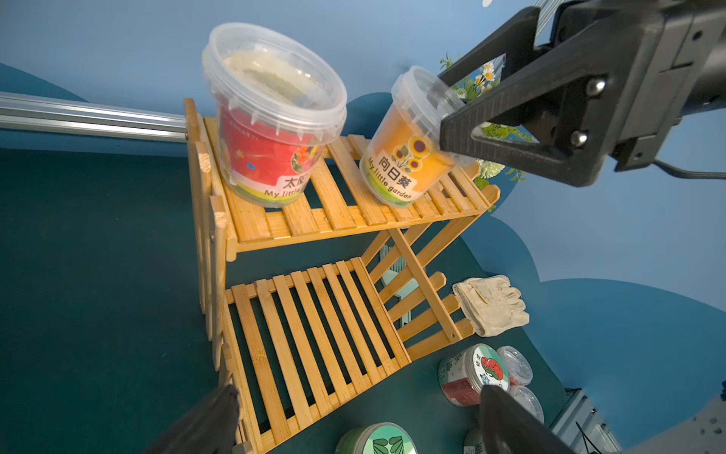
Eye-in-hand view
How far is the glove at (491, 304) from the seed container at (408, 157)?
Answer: Straight line: 58.8 cm.
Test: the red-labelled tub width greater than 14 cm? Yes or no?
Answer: no
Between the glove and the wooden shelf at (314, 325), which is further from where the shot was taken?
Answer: I'd go with the glove.
